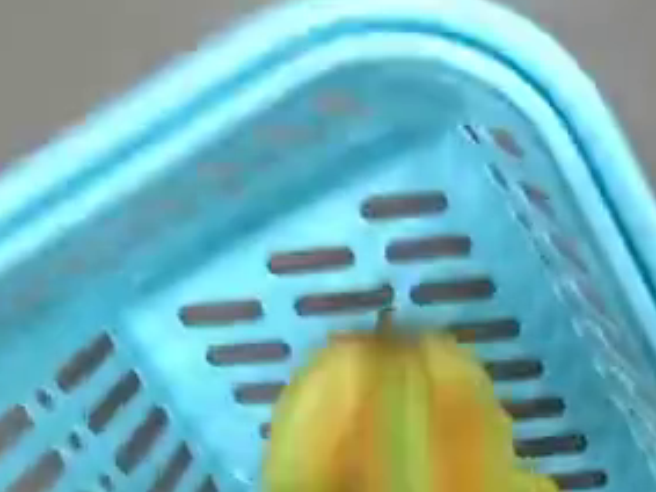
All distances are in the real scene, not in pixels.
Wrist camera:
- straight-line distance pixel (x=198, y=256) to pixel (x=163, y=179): 7 in
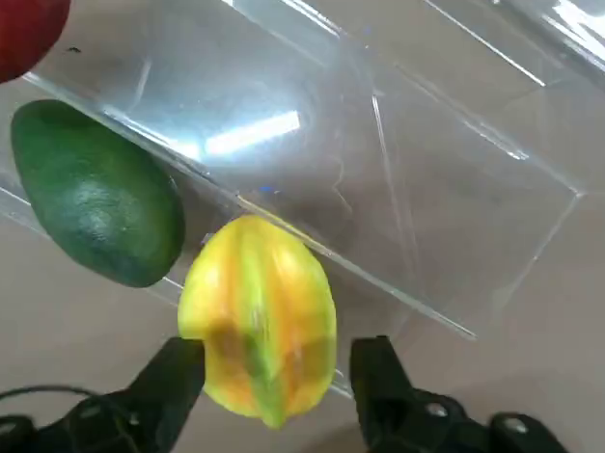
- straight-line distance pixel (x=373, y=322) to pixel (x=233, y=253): 5 in
